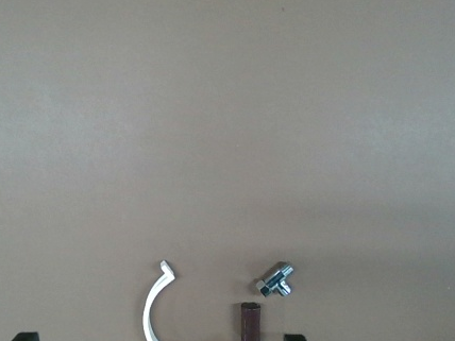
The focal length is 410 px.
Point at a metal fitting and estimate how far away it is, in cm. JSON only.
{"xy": [272, 282], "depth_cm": 60.3}
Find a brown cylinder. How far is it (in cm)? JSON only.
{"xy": [249, 308], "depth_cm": 60.5}
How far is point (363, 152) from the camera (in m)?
0.60
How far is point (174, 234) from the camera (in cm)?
61.3
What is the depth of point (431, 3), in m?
0.59
